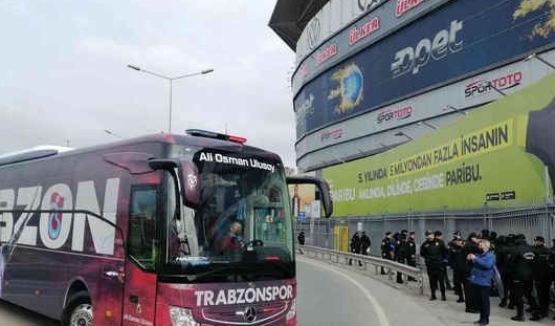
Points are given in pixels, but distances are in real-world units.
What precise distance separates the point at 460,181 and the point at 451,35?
17669 mm

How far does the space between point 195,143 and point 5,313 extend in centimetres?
653

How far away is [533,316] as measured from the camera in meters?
10.1

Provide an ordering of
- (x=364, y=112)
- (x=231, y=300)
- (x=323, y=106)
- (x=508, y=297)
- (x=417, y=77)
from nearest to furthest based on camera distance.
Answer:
(x=231, y=300) → (x=508, y=297) → (x=417, y=77) → (x=364, y=112) → (x=323, y=106)

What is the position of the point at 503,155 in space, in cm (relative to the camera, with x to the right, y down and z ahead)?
(713, -23, 1622)

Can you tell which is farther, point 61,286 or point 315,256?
point 315,256

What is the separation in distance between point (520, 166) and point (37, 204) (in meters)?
13.1

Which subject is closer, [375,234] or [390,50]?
[375,234]

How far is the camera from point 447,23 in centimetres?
3419

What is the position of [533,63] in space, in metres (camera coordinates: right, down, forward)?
(13.63, -5.30, 27.41)

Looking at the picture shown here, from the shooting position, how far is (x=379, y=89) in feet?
141

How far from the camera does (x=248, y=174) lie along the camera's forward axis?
6.51m

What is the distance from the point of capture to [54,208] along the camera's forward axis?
8.11 m

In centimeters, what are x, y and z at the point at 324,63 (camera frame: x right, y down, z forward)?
(478, -1022, 5228)

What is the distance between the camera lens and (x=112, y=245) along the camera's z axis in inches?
255

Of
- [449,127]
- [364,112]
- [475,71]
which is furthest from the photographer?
[364,112]

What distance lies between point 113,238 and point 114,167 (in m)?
0.98

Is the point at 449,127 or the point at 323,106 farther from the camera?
the point at 323,106

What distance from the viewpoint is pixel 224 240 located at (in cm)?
595

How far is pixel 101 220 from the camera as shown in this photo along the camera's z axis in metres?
6.86

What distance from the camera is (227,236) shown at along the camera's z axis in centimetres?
599

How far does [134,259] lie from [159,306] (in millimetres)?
759

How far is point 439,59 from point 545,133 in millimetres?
22594
